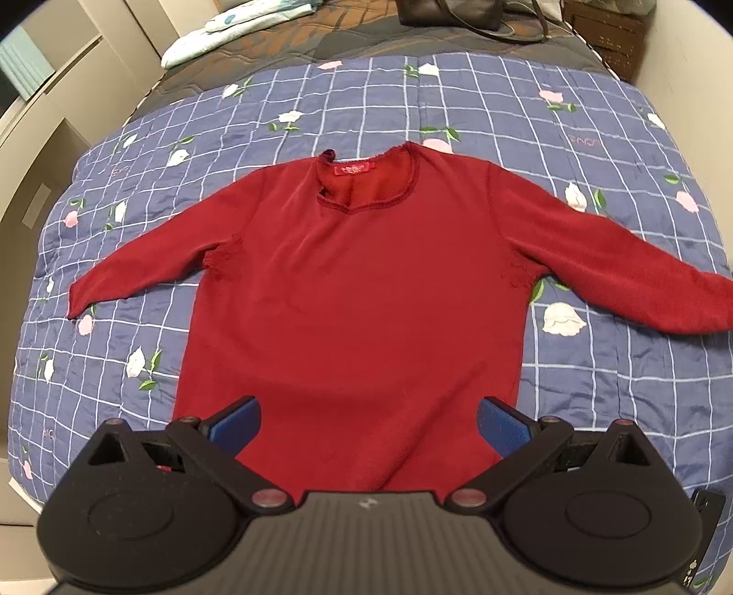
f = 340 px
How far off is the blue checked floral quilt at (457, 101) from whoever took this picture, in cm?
Approx. 45.8 centimetres
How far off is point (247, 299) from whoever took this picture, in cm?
Approx. 38.8 centimetres
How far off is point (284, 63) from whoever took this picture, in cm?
Approx. 67.1 centimetres
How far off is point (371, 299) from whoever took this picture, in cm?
Approx. 36.1 centimetres
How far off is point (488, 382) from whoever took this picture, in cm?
Approx. 30.9 centimetres
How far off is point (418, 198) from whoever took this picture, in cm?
Approx. 39.6 centimetres
